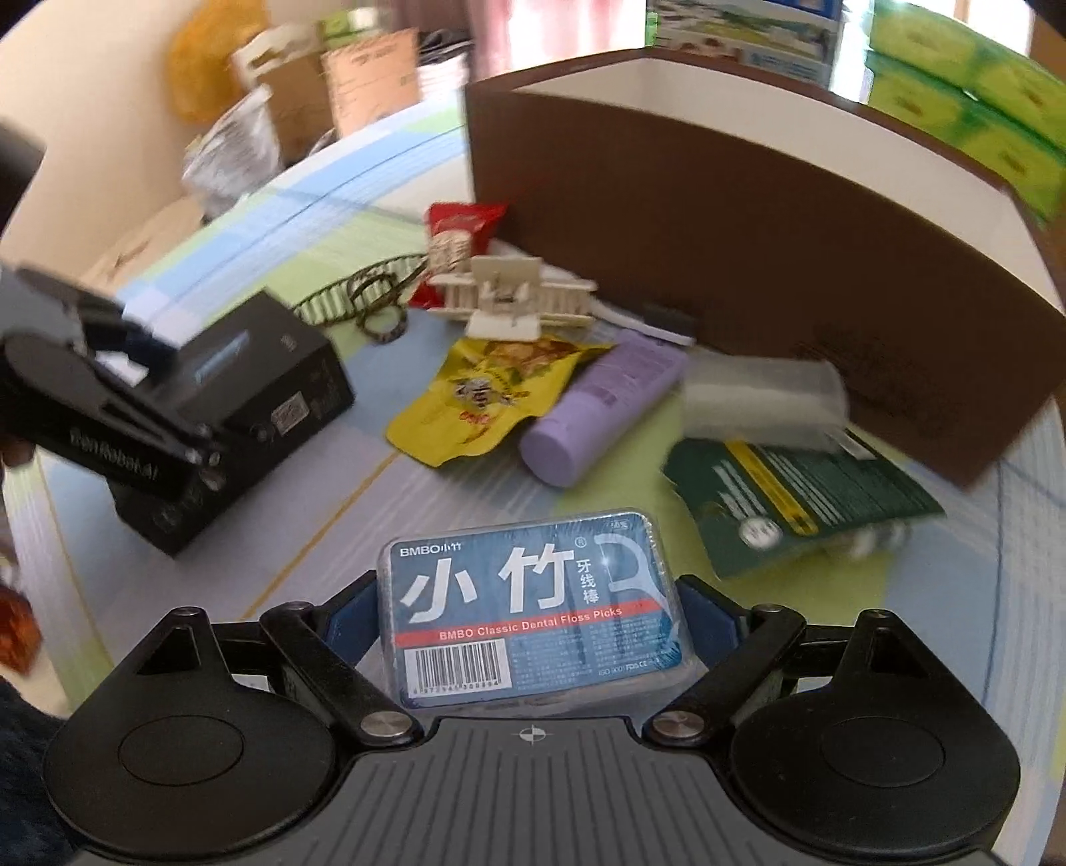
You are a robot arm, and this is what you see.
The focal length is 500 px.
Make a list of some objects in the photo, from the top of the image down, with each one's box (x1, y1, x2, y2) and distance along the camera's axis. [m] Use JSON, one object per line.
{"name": "brown cardboard box", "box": [323, 29, 420, 137], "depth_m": 0.966}
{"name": "brown cardboard box", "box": [466, 49, 1066, 484], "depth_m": 0.173}
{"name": "brown cardboard box", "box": [259, 55, 334, 164], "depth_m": 0.927}
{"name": "white plastic bag", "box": [183, 86, 284, 219], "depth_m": 0.882}
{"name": "red snack packet", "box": [408, 203, 506, 308], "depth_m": 0.266}
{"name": "purple tube", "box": [520, 330, 687, 488], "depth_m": 0.209}
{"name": "yellow snack packet", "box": [386, 335, 611, 467], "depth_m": 0.217}
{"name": "translucent plastic container", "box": [683, 352, 848, 451], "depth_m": 0.194}
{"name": "dark green packet", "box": [663, 434, 944, 578], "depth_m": 0.167}
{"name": "translucent plastic container", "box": [378, 510, 698, 717], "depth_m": 0.115}

